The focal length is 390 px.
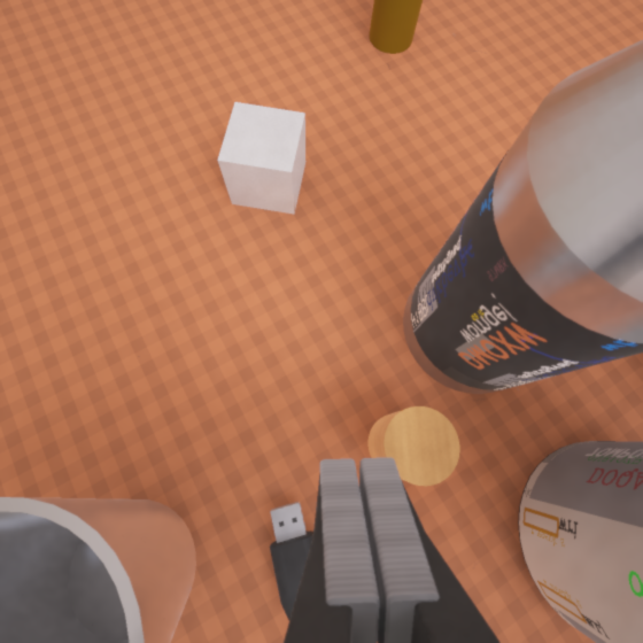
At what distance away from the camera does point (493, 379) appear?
0.143 metres

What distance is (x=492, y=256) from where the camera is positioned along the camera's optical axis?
98 mm

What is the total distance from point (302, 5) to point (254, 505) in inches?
11.46

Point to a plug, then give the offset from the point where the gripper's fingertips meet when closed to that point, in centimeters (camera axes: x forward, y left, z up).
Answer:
[289, 551], offset (5.8, 2.0, -4.8)

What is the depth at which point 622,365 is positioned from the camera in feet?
0.602

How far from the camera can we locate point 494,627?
151mm

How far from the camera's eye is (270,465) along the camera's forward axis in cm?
16.6

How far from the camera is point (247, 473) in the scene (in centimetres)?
16.5

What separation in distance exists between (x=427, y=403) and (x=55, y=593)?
0.529 feet

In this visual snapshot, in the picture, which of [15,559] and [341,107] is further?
[341,107]

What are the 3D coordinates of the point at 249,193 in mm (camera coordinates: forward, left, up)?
(191, 35, 63)

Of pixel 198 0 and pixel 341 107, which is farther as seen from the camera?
pixel 198 0

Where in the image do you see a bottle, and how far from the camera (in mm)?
(545, 246), 79 mm

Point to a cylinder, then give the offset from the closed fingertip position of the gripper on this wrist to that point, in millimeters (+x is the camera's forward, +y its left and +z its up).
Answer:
(417, 444), offset (43, -25, -3)

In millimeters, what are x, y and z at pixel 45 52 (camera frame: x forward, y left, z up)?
(230, 163, 159)

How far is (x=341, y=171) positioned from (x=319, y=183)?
1.4 centimetres

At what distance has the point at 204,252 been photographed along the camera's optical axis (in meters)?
0.195

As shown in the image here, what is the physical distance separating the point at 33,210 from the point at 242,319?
0.124 meters

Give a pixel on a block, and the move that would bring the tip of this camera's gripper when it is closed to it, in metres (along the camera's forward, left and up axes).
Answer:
(264, 157), offset (0.082, 0.033, 0.112)

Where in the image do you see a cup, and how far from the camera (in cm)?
[77, 582], 14.8 cm

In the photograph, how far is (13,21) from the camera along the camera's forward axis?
0.236m

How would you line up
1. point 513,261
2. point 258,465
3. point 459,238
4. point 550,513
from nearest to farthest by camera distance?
1. point 513,261
2. point 459,238
3. point 550,513
4. point 258,465
